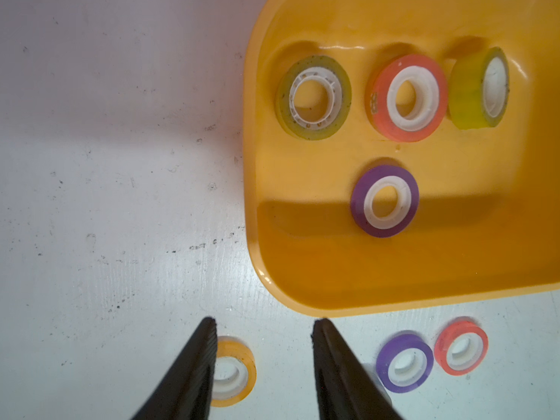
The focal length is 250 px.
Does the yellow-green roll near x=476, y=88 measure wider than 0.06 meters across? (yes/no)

no

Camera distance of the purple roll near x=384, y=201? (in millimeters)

That's 201 millimeters.

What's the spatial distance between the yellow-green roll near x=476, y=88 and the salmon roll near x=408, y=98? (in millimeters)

Just about 41 millimeters.

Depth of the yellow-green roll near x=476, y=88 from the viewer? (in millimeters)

It's roughly 172 millimeters from the lens.

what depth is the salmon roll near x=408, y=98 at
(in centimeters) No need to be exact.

Maybe 18 centimeters.

